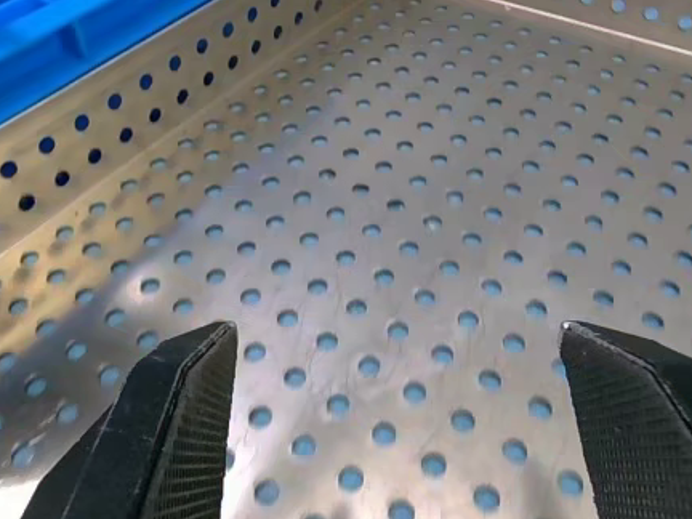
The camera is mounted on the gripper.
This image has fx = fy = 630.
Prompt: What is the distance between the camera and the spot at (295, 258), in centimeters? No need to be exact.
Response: Maybe 21 centimeters.

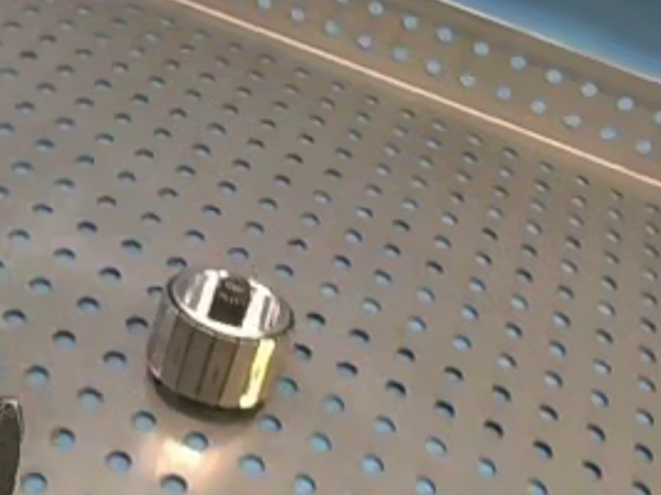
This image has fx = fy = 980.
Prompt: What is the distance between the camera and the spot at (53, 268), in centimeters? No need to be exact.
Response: Maybe 28 centimeters.

